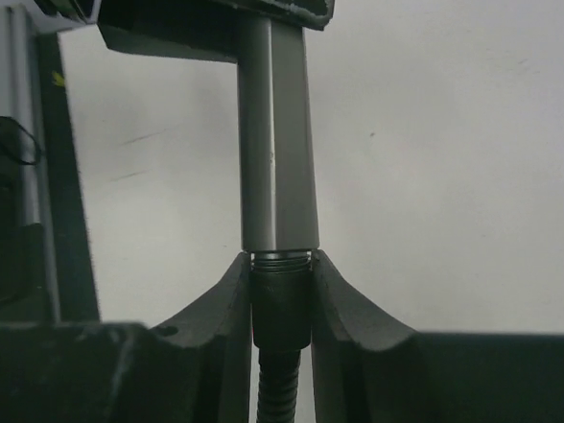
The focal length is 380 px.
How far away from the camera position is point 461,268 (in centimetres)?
28.9

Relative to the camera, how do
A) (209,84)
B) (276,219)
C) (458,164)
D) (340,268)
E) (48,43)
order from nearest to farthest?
(276,219) → (340,268) → (458,164) → (209,84) → (48,43)

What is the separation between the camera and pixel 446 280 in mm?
284

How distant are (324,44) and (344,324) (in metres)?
0.40

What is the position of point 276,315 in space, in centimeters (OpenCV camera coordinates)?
(-0.2, 3.3, 11.9)

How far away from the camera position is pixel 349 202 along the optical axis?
0.32 metres

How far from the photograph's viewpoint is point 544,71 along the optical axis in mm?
390

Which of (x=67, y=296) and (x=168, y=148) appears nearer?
(x=67, y=296)

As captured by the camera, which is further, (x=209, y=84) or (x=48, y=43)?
(x=48, y=43)

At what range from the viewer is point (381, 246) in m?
0.30

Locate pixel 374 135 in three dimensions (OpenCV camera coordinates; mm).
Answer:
(88, -73, 354)

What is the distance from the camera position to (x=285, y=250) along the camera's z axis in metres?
0.12

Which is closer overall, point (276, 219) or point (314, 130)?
point (276, 219)

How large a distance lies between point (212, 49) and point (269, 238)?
77mm

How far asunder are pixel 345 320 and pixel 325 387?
1.8 centimetres

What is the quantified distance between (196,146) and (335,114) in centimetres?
13.8

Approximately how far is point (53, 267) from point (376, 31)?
40.9 centimetres

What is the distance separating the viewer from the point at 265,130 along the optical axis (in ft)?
0.40

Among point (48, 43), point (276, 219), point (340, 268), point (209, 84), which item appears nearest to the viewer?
point (276, 219)

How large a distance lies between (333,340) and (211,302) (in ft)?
0.12

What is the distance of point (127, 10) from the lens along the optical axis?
135 mm

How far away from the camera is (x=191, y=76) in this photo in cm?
39.8

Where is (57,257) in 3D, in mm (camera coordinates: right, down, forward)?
(-187, 38, 310)
